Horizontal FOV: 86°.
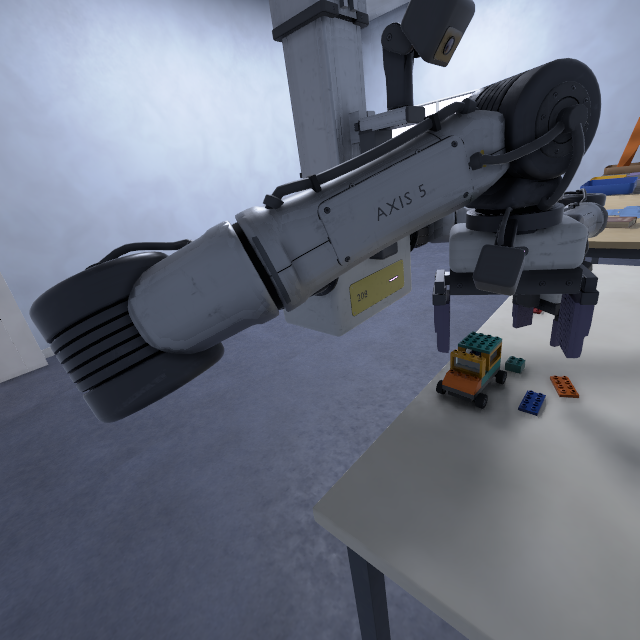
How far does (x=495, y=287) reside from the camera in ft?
0.687

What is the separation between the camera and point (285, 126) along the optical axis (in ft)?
15.557

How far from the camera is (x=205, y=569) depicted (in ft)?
3.939

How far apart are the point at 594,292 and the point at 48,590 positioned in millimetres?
1795

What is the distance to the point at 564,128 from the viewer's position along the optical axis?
21.9cm

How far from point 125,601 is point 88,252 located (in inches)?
122.76

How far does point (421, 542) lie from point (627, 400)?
486 mm

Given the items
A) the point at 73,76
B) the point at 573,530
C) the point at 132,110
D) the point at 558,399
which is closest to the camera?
the point at 573,530

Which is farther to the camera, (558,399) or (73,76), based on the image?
(73,76)

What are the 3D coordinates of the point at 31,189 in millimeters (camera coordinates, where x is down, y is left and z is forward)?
(-1116, 2467, 2926)

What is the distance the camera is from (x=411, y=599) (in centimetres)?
103.3

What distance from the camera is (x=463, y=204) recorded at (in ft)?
0.805

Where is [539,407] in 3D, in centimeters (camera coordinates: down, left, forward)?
(16.1, -40.3, 62.8)

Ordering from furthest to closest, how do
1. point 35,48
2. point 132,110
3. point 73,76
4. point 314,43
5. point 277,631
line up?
point 132,110
point 73,76
point 35,48
point 277,631
point 314,43

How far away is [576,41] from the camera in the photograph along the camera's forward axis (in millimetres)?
3944

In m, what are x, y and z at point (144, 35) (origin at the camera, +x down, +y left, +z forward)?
(-2.778, 1.714, 3.340)

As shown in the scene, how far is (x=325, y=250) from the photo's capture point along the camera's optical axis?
0.724 ft

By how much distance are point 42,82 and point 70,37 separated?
1.588 ft

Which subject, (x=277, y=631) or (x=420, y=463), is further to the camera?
(x=277, y=631)

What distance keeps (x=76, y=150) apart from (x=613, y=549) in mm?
4135

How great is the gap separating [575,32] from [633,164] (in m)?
1.709

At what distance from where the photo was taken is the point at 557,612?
35.8 cm

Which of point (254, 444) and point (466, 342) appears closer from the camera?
point (466, 342)
